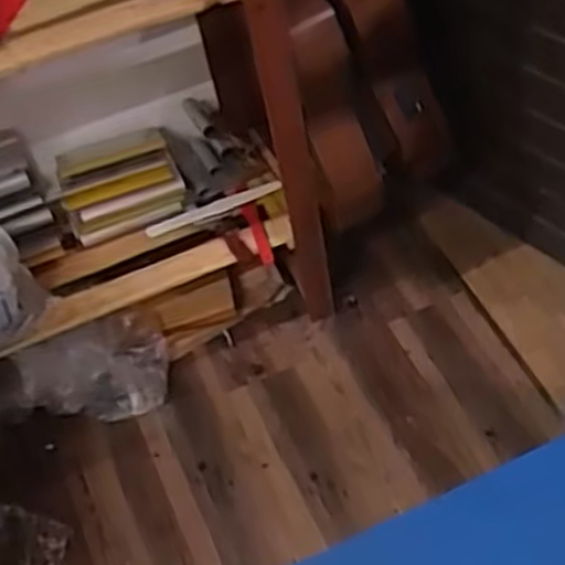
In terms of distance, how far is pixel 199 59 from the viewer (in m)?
1.810

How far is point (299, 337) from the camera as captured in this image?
6.374ft

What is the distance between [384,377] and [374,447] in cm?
18.3

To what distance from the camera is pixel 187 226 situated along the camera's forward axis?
181.4cm

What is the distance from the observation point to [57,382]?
5.911 ft

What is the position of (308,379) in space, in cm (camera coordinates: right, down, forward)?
(5.3, 19.9, 180.1)

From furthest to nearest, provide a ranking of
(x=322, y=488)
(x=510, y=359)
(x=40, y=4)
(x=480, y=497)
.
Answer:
(x=510, y=359), (x=322, y=488), (x=40, y=4), (x=480, y=497)

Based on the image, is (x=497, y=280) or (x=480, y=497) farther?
(x=497, y=280)

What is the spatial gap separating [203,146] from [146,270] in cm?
28.2

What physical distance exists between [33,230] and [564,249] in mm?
1183

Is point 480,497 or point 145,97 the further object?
point 145,97

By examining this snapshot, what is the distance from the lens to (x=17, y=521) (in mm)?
1696

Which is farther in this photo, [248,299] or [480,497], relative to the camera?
[248,299]

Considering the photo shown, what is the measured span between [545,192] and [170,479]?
1.017 metres

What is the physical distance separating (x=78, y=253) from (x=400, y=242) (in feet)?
2.503

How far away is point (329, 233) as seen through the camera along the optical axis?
5.973 ft

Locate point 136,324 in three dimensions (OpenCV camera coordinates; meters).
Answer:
(-0.315, 0.095, 1.929)

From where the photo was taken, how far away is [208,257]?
1.709 metres

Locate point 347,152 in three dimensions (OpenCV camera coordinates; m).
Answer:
(0.121, -0.237, 1.675)

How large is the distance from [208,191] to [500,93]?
2.020 ft

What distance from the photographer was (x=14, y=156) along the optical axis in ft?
5.728

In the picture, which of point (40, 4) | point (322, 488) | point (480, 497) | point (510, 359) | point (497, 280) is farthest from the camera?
point (497, 280)

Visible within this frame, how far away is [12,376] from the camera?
5.746ft
